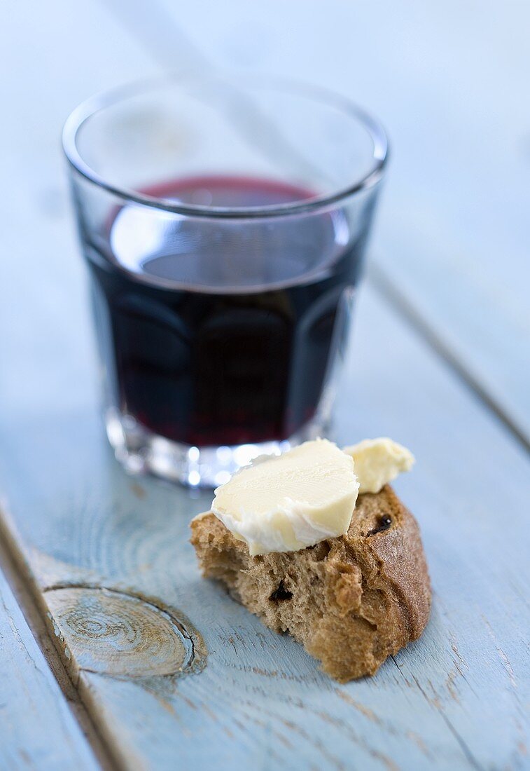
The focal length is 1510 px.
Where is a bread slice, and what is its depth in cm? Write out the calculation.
Pixel: (332, 584)
Opposite edges: (200, 565), (429, 598)
Size in the image = √((429 − 200)² + (598 − 565)²) = 231 px
Actual size ≈ 4.8 cm
Depth = focal length × actual size / size in the image = 1510 × 4.8 / 231 = 31.4 cm
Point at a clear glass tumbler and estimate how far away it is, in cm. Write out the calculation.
Pixel: (220, 262)
Opposite edges: (205, 484), (232, 80)
Size in the image = √((232 − 205)² + (484 − 80)²) = 405 px
Actual size ≈ 9.8 cm
Depth = focal length × actual size / size in the image = 1510 × 9.8 / 405 = 36.5 cm
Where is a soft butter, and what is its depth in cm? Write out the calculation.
Pixel: (290, 498)
Opposite edges: (222, 521), (355, 476)
Size in the image = √((355 − 222)² + (521 − 476)²) = 140 px
Actual size ≈ 2.9 cm
Depth = focal length × actual size / size in the image = 1510 × 2.9 / 140 = 31.3 cm
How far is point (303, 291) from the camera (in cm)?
35.0
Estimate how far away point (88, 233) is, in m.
0.357
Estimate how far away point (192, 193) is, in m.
0.383
